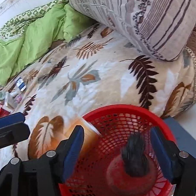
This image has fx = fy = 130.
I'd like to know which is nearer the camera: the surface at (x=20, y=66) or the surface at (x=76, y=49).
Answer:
Between the surface at (x=20, y=66) and the surface at (x=76, y=49), the one closer to the camera is the surface at (x=76, y=49).
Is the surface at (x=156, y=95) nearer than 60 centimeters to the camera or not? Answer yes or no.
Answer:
Yes.
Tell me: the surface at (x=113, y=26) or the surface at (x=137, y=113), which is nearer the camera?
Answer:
In the comparison between the surface at (x=113, y=26) and the surface at (x=137, y=113), the closer to the camera is the surface at (x=137, y=113).
